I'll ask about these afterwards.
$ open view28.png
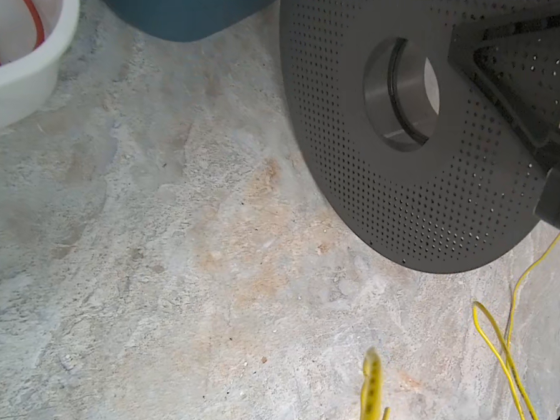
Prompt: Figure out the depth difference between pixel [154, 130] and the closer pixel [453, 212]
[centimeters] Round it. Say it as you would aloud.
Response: seven centimetres

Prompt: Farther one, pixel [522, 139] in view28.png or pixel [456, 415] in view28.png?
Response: pixel [456, 415] in view28.png

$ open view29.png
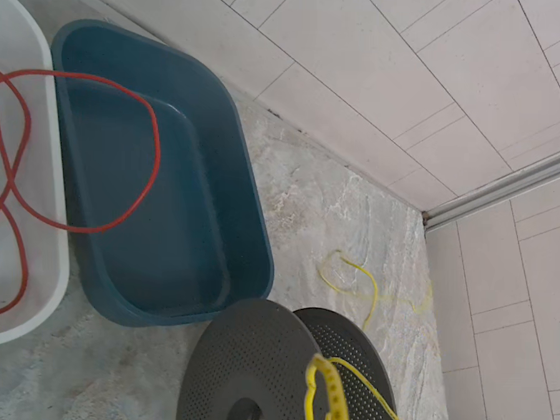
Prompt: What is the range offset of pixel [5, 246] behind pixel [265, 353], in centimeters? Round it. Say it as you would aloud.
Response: five centimetres

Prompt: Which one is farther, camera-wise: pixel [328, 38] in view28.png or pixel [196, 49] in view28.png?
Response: pixel [196, 49] in view28.png

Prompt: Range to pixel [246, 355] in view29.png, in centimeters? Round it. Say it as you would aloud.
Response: thirty-two centimetres

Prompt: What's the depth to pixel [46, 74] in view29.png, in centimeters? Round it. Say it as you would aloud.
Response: thirty-seven centimetres

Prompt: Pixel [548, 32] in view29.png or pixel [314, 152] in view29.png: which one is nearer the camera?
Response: pixel [548, 32] in view29.png

